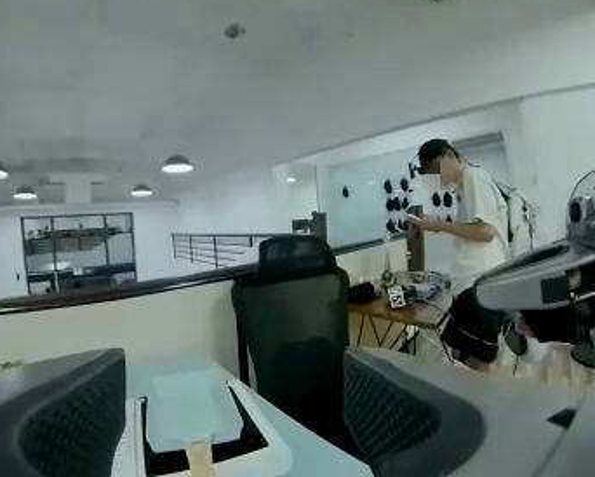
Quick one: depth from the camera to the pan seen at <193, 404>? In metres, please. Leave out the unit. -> 0.459
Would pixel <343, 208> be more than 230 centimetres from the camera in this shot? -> yep
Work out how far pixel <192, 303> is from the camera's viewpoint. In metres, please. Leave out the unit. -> 0.928
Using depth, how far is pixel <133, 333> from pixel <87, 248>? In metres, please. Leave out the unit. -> 5.874
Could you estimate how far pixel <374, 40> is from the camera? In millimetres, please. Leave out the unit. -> 2727
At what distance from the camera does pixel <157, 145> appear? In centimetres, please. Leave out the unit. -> 509.5
